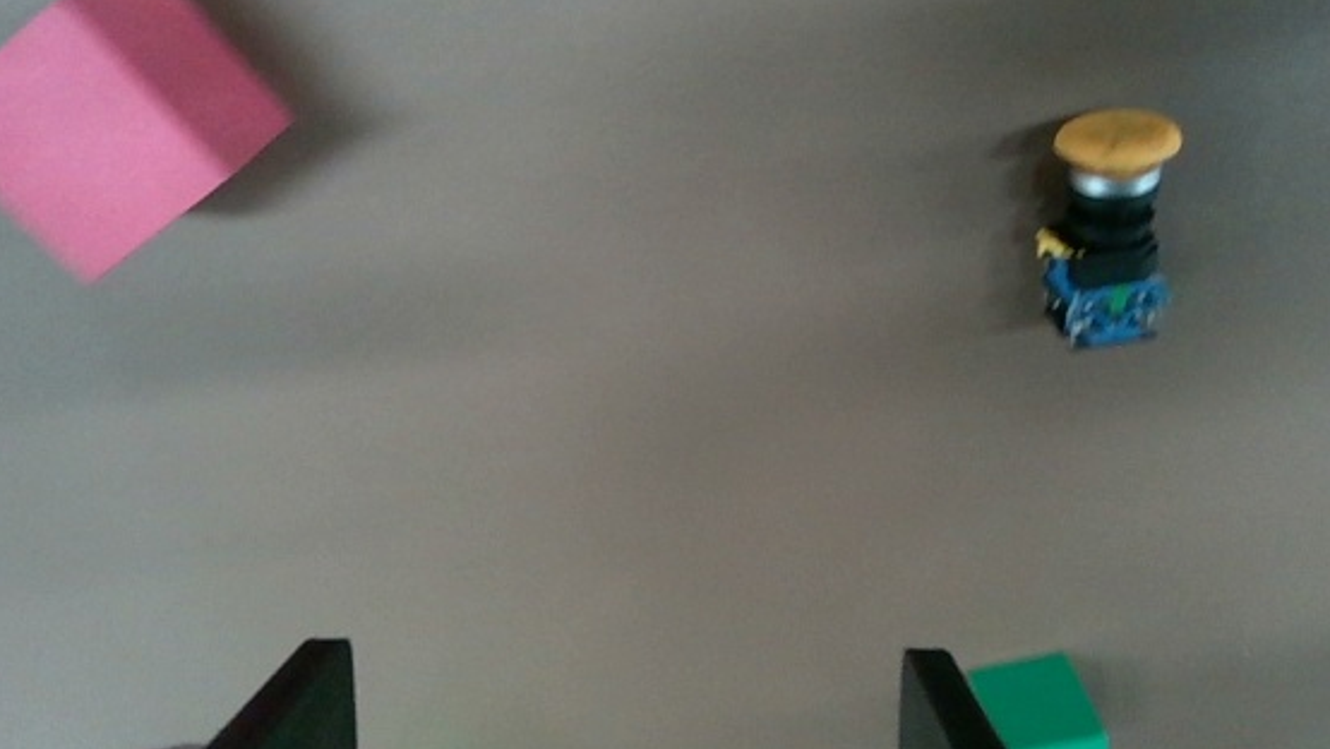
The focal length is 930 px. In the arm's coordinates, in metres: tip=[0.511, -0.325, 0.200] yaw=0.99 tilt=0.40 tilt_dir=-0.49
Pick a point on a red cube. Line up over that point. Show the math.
Red cube: pixel (106, 116)
Going straight down, the gripper lands at: (635, 261)
Error right in the picture ≈ -0.139 m
Error up in the picture ≈ 0.074 m
Picture right, in the arm's axes = (cos(yaw), sin(yaw)) = (cos(0.99), sin(0.99)) = (0.549, 0.836)
Picture up, in the arm's axes = (-sin(yaw), cos(yaw)) = (-0.836, 0.549)
Move = error right · picture right + error up · picture up = -0.139 · (0.549, 0.836) + 0.074 · (-0.836, 0.549) = (-0.138, -0.076) m
Goal = tip + move = (0.511, -0.325) + (-0.138, -0.076) = (0.373, -0.401) m
Length of the move = √((-0.138)² + (-0.076)²) = 0.158 m
Lined up already (within 0.02 m)? 0.158 ≥ 0.02, so no
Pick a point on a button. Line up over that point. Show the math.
Button: pixel (1105, 226)
Going straight down, the gripper lands at: (635, 261)
Error right in the picture ≈ 0.162 m
Error up in the picture ≈ 0.017 m
Picture right, in the arm's axes = (cos(yaw), sin(yaw)) = (cos(0.99), sin(0.99)) = (0.549, 0.836)
Picture up, in the arm's axes = (-sin(yaw), cos(yaw)) = (-0.836, 0.549)
Move = error right · picture right + error up · picture up = 0.162 · (0.549, 0.836) + 0.017 · (-0.836, 0.549) = (0.075, 0.145) m
Goal = tip + move = (0.511, -0.325) + (0.075, 0.145) = (0.586, -0.180) m
Length of the move = √(0.075² + 0.145²) = 0.163 m
Lined up already (within 0.02 m)? 0.163 ≥ 0.02, so no
